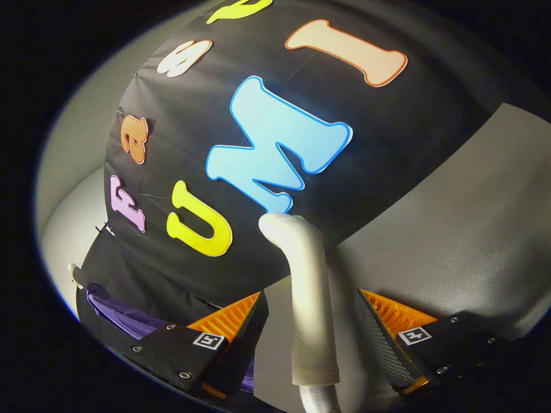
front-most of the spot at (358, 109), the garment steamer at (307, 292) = The garment steamer at (307, 292).
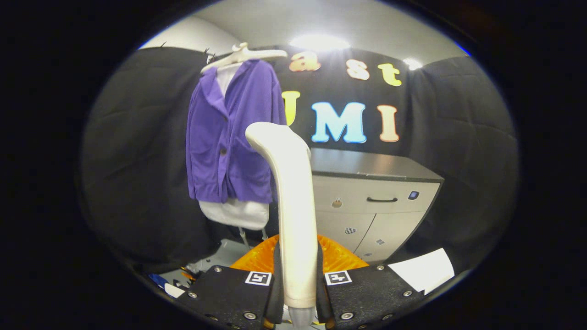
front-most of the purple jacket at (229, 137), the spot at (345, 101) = The purple jacket at (229, 137).
